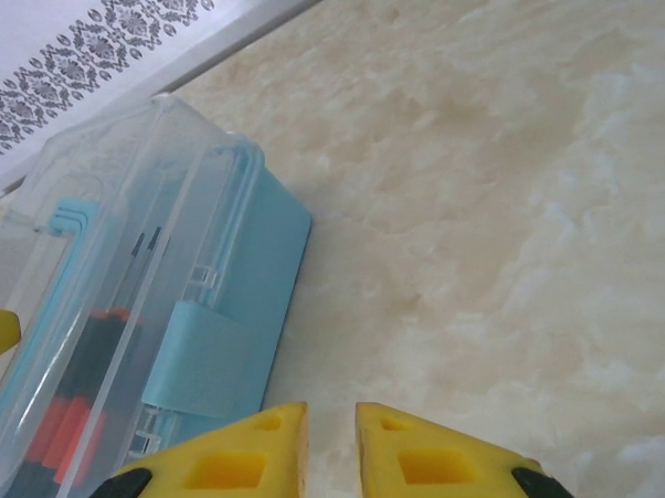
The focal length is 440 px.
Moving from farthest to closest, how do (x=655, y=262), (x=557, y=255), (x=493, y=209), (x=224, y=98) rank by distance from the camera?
1. (x=224, y=98)
2. (x=493, y=209)
3. (x=557, y=255)
4. (x=655, y=262)

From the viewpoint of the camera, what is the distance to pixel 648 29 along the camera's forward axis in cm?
24.0

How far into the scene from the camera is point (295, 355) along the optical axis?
0.865 feet

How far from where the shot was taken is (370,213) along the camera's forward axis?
28.3 centimetres

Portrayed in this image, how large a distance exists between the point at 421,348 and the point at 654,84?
18.1cm

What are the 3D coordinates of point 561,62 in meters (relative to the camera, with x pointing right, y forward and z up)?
(0.136, 0.260, 0.111)

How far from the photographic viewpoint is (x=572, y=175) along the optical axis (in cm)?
22.5

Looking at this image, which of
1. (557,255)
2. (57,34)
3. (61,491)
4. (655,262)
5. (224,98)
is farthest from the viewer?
(57,34)

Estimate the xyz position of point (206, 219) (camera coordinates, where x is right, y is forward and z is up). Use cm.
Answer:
(-6.0, 20.6, 1.4)

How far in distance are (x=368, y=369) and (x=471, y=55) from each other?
222 millimetres

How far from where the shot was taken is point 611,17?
0.256m

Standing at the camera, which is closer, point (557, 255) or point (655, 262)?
point (655, 262)

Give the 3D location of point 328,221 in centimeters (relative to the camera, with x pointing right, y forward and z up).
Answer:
(-0.3, 29.9, 1.9)

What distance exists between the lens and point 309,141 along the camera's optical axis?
1.145ft

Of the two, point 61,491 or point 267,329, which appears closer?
point 61,491

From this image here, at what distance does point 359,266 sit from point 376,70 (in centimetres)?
17.2

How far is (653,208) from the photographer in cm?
19.9

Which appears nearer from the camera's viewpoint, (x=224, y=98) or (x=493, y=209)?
(x=493, y=209)

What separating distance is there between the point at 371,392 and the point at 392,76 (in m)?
0.233

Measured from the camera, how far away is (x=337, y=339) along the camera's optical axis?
25.3 cm

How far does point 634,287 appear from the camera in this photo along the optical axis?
0.188 meters

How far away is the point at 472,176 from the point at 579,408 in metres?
0.135

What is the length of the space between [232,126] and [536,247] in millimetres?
308
